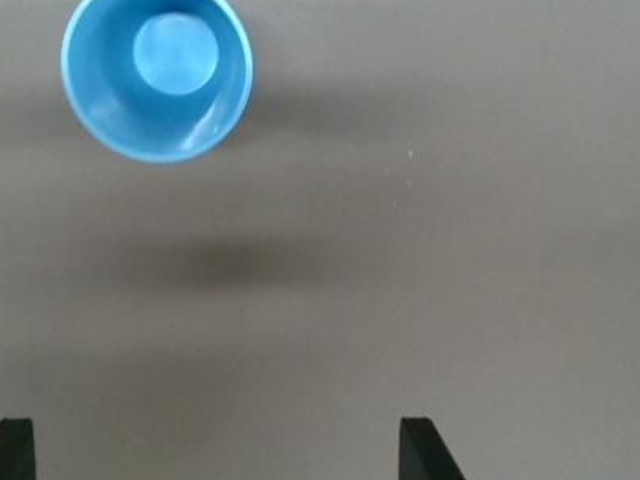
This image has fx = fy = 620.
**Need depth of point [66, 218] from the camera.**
14.8in

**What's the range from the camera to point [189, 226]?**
15.4in

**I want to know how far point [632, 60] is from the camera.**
15.6in

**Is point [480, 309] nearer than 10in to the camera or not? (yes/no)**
no

